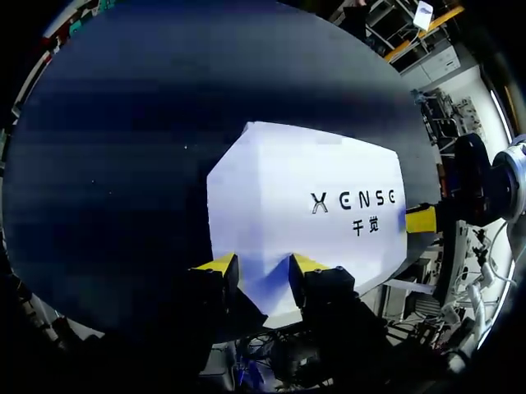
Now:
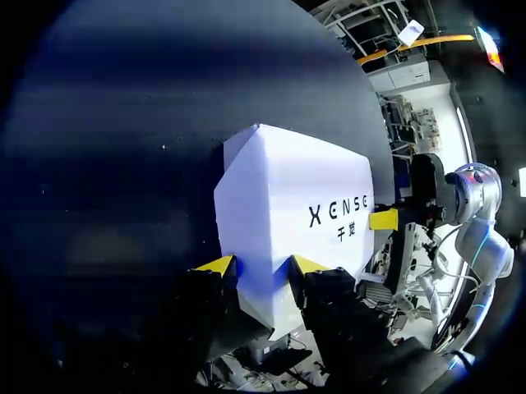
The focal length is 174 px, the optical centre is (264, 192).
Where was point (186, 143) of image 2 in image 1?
[204, 142]
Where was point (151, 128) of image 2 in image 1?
[176, 133]
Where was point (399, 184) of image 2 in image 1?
[449, 185]
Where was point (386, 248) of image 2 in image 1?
[439, 257]
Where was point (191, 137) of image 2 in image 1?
[208, 138]
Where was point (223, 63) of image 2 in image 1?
[234, 77]
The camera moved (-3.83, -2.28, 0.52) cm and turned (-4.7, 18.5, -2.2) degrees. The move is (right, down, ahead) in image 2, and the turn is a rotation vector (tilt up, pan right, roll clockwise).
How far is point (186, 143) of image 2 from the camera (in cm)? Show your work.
Match in image 1: (204, 142)
Lens distortion: too large to triangulate
Depth by eye ~ 10.8 cm
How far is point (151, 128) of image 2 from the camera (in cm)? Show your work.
Match in image 1: (176, 133)
Lens distortion: too large to triangulate
Depth by eye ~ 9.2 cm
